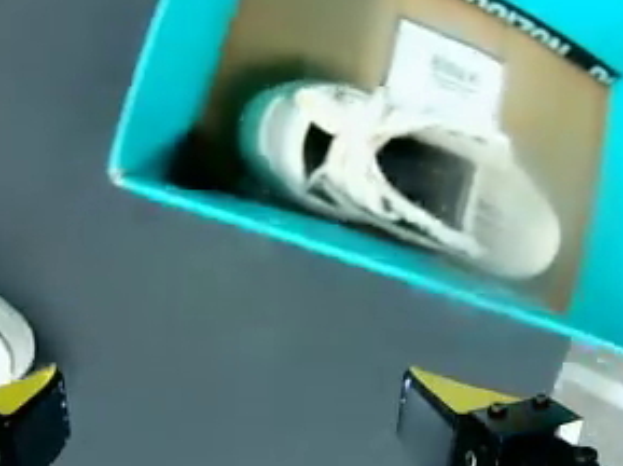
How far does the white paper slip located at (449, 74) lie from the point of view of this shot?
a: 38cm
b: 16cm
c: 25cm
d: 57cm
a
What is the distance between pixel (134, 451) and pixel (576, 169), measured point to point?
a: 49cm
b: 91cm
a
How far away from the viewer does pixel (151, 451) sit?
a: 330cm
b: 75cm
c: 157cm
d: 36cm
d
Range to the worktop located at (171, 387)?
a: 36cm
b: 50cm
a
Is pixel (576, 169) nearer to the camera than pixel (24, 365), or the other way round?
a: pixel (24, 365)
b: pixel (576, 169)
a
